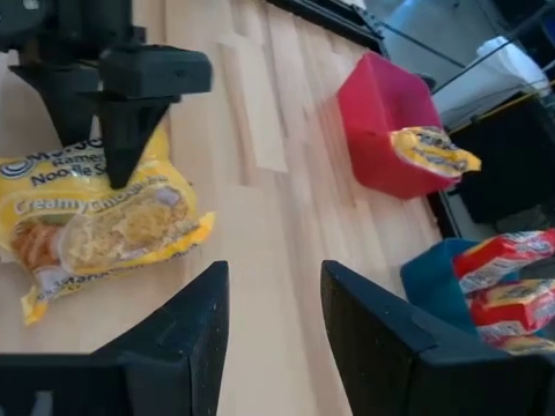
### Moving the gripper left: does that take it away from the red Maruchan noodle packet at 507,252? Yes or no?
Yes

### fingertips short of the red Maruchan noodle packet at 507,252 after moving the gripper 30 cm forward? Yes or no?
No

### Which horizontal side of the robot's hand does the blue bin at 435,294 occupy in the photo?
right

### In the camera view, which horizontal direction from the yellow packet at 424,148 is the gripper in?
left

